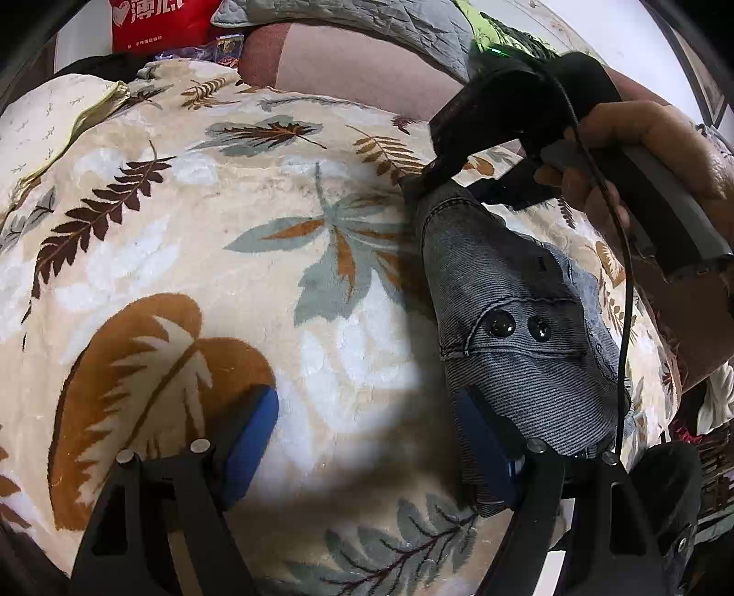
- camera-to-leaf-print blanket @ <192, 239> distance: 156 mm.
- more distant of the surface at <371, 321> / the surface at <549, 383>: The surface at <371, 321>.
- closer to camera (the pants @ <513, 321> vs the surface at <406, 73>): The pants @ <513, 321>.
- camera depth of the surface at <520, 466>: 63 mm.
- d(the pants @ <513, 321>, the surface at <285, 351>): 112 mm.
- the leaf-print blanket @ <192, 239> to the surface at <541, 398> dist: 216 mm.
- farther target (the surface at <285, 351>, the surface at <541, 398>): The surface at <285, 351>.
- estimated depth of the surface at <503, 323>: 121 mm.
